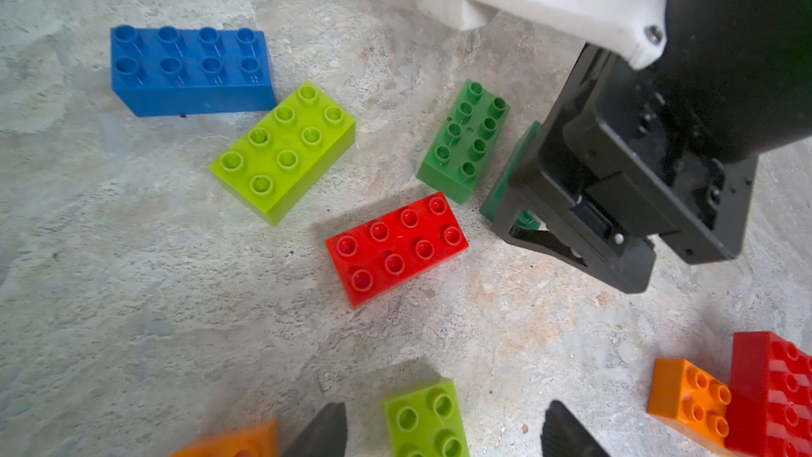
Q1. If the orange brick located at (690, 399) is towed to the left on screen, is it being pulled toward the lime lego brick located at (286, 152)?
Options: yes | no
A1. yes

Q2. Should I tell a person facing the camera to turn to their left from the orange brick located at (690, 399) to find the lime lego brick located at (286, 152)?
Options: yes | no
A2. no

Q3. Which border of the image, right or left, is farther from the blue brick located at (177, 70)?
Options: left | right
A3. right

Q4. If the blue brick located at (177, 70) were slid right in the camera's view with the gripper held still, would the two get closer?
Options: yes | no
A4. yes

